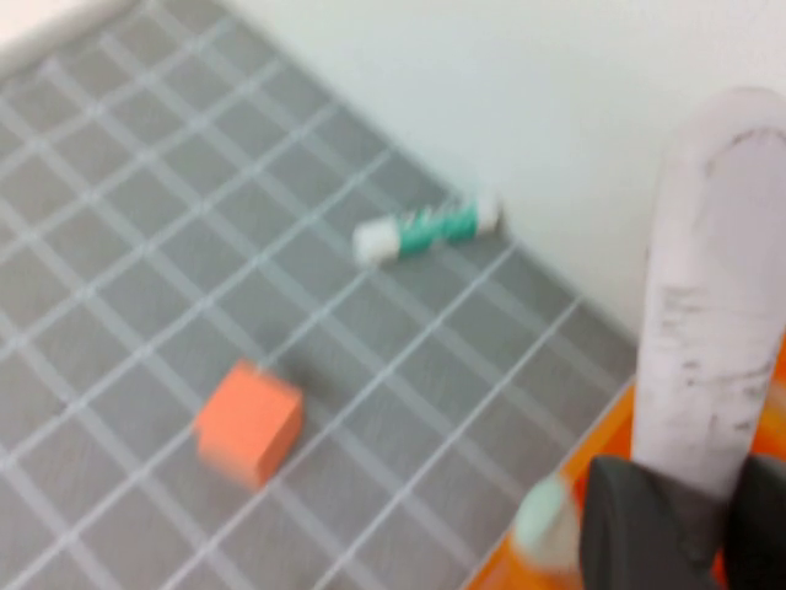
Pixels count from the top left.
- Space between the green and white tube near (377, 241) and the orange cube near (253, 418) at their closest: 10.0 centimetres
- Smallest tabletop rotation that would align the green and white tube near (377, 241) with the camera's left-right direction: 16°
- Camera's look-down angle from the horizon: 60°
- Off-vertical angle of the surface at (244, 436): 82°
